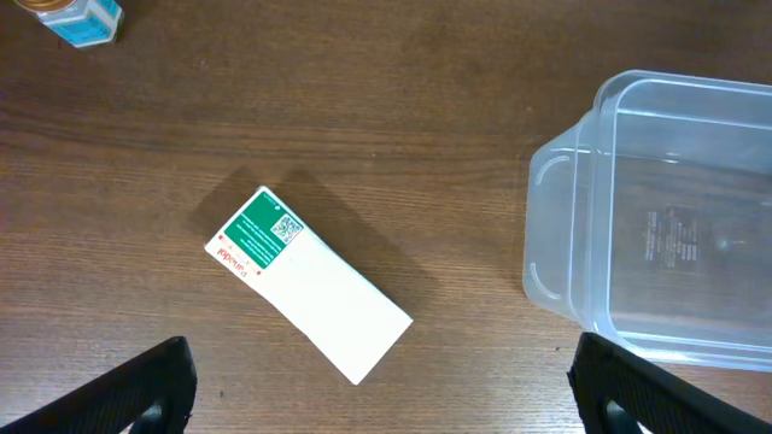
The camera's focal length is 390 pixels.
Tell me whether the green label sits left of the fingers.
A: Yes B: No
A: Yes
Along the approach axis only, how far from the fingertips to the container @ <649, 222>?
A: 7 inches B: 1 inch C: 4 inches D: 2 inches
A: 7 inches
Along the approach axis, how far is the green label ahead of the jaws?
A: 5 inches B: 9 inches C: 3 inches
A: 5 inches
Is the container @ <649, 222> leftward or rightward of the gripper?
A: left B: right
B: right
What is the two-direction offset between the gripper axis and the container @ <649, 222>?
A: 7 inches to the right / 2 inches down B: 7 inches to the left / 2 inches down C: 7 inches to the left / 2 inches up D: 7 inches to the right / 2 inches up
A: 7 inches to the right / 2 inches down
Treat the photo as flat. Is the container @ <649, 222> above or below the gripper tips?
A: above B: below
A: above
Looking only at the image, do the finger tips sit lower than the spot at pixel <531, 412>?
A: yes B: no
B: no
